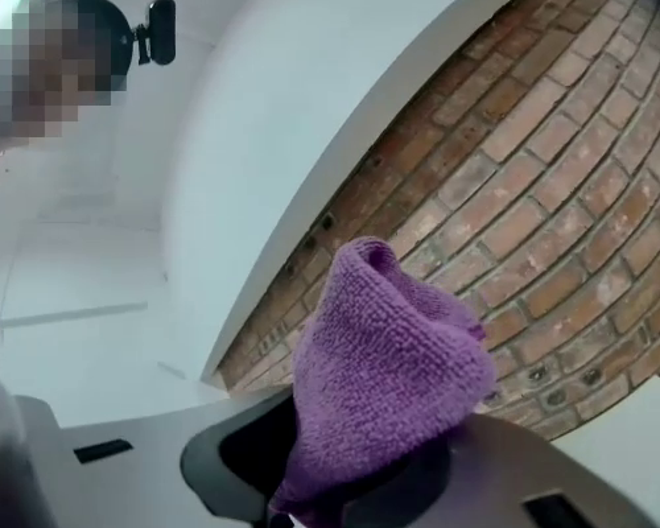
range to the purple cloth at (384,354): 64mm
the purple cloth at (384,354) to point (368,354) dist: 6mm
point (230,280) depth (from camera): 557mm
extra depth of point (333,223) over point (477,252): 195mm
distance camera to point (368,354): 67mm
